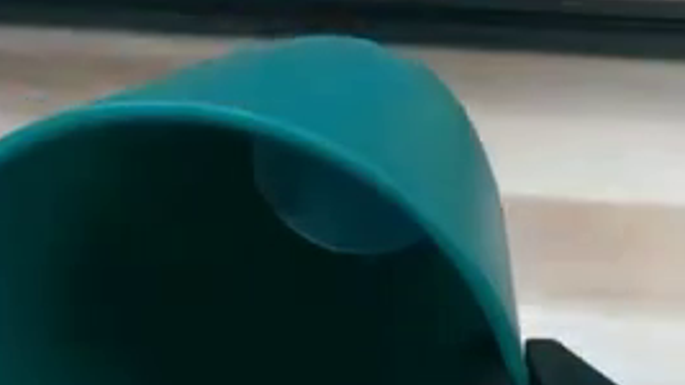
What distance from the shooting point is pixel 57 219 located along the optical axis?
0.131 m

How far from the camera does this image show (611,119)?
30.0cm

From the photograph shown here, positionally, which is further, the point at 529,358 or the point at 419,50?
the point at 419,50

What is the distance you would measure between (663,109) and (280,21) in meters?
0.143

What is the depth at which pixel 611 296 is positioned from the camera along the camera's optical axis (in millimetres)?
304

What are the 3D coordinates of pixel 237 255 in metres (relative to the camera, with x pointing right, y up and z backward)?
(-0.021, -0.013, -0.175)

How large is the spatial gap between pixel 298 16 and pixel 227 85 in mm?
219

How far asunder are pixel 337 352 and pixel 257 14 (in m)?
0.179

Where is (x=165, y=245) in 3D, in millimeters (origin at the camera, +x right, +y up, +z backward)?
(-32, -10, -159)

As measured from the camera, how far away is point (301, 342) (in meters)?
0.166

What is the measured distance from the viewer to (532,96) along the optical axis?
30.6 cm

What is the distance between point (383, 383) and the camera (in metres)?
0.157

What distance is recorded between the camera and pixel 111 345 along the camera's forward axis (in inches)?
5.57

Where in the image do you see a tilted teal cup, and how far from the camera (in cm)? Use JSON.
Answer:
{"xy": [191, 296], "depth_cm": 16.2}

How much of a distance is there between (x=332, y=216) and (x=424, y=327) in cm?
3.6

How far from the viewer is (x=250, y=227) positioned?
0.181 metres
